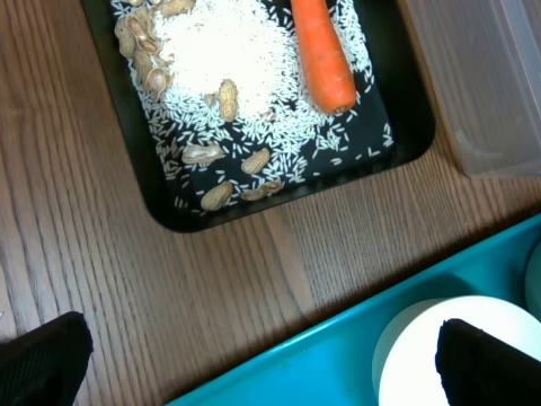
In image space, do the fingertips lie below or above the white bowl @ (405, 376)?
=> Above
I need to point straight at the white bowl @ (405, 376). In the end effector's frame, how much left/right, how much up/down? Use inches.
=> 3.3in to the right; 4.5in down
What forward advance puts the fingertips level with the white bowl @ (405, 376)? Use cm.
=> 7.8cm
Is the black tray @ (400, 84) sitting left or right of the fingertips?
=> Right
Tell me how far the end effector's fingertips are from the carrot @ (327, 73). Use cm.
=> 18.7cm
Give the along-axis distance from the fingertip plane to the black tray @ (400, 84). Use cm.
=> 18.8cm
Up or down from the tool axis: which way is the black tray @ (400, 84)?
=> Up
